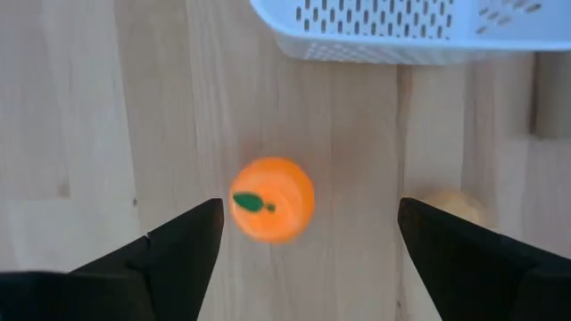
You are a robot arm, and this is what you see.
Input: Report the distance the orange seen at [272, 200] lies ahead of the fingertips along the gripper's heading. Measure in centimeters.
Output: approx. 4.9cm
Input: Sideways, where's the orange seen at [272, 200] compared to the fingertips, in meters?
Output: 0.019m to the left
